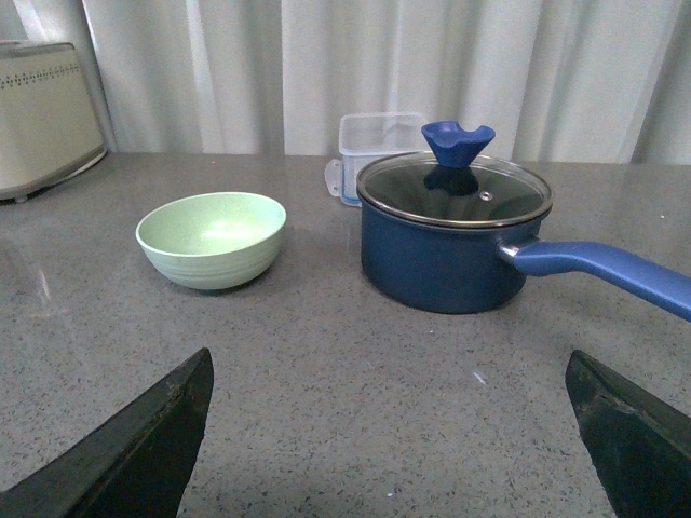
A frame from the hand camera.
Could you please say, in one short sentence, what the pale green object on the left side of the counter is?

It is a bowl.

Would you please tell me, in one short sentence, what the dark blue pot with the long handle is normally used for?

It is normally used for cooking food on a stove.

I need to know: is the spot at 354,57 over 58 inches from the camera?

nope

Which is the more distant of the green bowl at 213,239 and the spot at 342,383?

I'd go with the green bowl at 213,239.

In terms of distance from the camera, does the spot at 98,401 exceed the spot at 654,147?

nope

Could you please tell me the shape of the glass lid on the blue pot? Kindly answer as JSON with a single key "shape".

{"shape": "round"}

